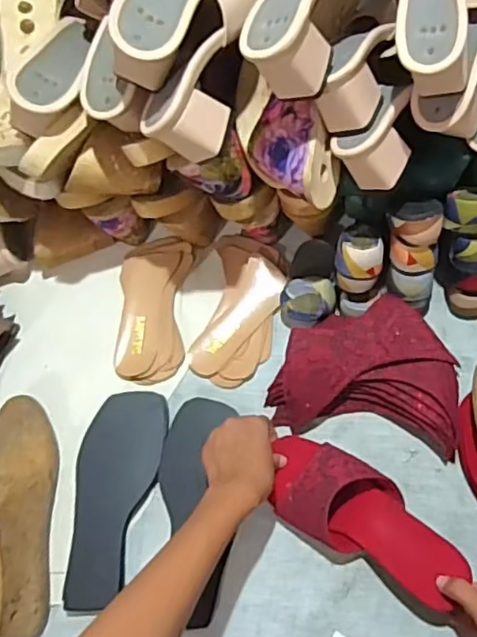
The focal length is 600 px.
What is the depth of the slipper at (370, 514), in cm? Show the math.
Opposite edges: (279, 467), (471, 580)
Real span across the line of sight ~ 21.6 cm
Apparent span = sqrt((471 - 279)**2 + (580 - 467)**2) = 223 px
Depth = focal length * real span / apparent span = 600 * 21.6 / 223 = 58.1 cm
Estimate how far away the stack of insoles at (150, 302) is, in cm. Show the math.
Opposite edges: (161, 238), (144, 384)
Real span across the line of sight ~ 17.5 cm
Apparent span = sqrt((161 - 144)**2 + (384 - 238)**2) = 147 px
Depth = focal length * real span / apparent span = 600 * 17.5 / 147 = 71.4 cm
